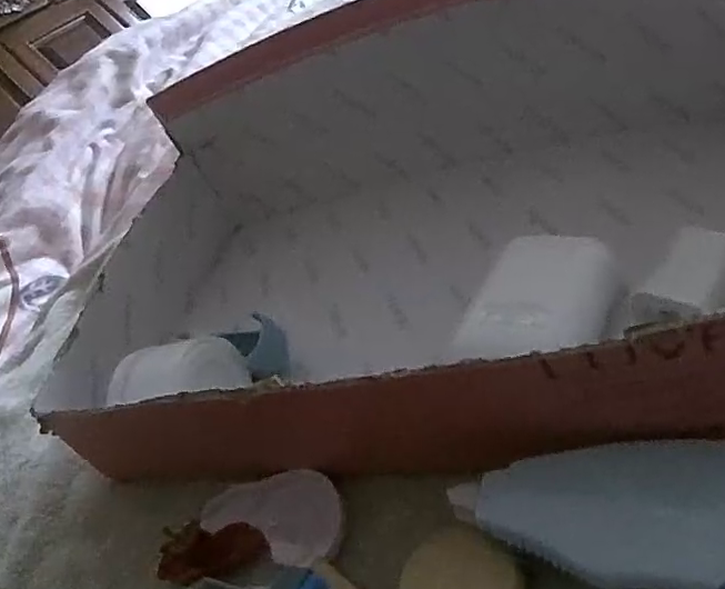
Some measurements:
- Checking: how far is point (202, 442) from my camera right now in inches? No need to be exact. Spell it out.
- Eight inches.
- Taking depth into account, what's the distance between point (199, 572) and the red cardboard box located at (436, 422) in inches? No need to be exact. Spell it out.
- Four inches.
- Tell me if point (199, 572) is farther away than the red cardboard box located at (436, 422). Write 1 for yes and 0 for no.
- 1
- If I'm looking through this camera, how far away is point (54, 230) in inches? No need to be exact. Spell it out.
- Twenty-five inches.
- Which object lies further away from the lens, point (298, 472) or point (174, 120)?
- Point (174, 120).
